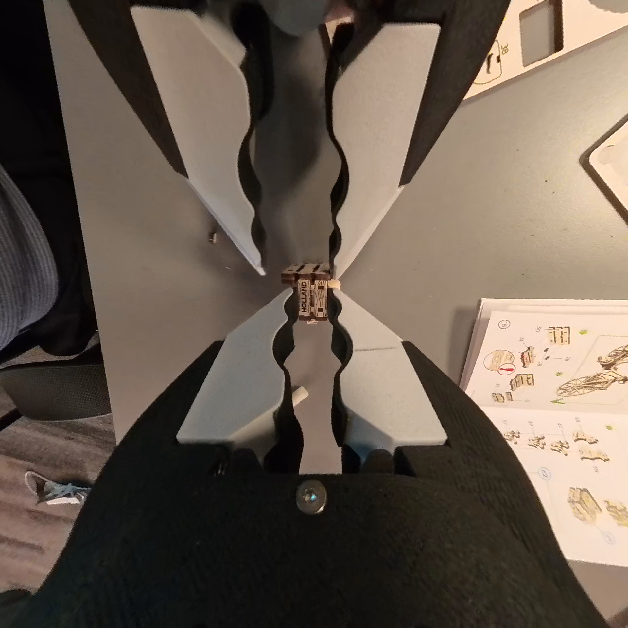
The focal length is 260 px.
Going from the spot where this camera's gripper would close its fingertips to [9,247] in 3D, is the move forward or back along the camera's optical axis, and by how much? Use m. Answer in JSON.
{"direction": "forward", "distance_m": 0.075}

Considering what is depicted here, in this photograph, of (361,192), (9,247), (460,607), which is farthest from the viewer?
(9,247)

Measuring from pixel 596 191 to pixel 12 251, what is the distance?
0.426m

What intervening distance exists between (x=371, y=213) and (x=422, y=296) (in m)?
0.092

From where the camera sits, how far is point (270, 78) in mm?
136

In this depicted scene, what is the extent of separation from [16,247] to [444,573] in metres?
0.361

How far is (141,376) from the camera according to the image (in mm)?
231

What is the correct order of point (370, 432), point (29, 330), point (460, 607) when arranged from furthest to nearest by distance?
point (29, 330) → point (370, 432) → point (460, 607)

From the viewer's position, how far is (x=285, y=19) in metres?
0.081

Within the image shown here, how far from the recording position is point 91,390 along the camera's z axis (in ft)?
1.177

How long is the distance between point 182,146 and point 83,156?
0.133 meters

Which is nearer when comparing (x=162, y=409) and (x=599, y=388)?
(x=162, y=409)

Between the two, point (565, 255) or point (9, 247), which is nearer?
point (565, 255)

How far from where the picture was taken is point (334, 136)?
0.082 meters

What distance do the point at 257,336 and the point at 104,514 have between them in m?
0.060

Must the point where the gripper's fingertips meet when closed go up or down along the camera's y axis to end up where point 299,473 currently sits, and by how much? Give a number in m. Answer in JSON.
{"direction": "down", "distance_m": 0.171}

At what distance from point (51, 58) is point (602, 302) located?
0.449 meters

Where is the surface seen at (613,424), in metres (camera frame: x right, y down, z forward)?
(0.217, 0.080, 0.191)

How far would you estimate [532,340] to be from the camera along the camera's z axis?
0.164 meters

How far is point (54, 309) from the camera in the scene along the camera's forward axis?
0.306 meters

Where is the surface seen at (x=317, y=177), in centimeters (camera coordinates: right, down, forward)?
(0.2, -7.9, 15.3)

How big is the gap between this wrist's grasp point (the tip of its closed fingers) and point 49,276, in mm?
299

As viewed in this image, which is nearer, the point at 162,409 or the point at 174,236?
the point at 162,409

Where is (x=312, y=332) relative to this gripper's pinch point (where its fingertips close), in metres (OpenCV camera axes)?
(-0.001, 0.027, 0.042)

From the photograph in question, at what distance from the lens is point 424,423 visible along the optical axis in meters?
0.068

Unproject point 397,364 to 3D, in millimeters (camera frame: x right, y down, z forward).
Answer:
(27, 16, 85)

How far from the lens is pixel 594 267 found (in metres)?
0.156
